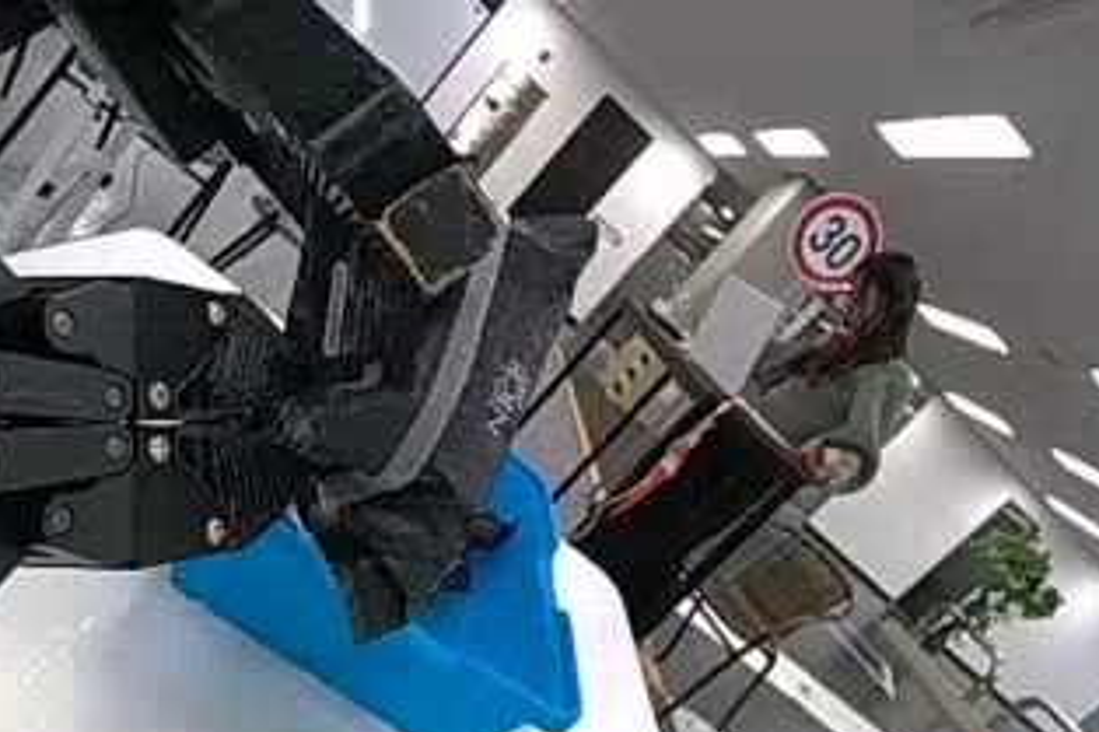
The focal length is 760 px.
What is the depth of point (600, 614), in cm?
74.8
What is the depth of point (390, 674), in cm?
38.3
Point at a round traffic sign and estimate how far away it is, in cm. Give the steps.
Position in the image: (838, 225)
Opposite edges: (803, 279), (862, 201)
Span in pixels = √((862 - 803)² + (279 - 201)²) = 98 px
True span ≈ 43.9 cm
Distance from the camera = focal length × true span / span in pixels = 760 × 43.9 / 98 = 340.4 cm
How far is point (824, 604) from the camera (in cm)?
250.6
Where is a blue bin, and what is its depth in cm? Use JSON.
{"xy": [467, 674], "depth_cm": 37.4}
